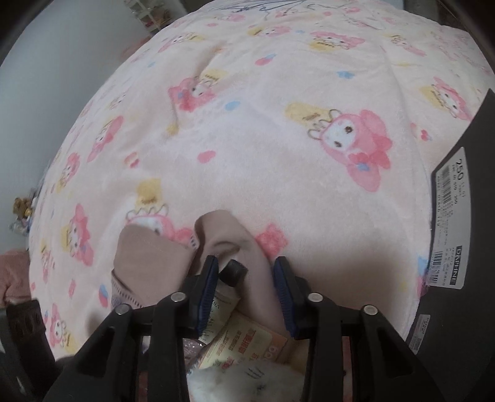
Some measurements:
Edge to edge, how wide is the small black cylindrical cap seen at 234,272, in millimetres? 15
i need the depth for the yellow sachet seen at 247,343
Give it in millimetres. 108
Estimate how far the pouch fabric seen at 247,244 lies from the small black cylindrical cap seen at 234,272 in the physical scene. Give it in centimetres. 2
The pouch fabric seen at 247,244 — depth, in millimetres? 120
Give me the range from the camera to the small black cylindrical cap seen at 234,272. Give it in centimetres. 12
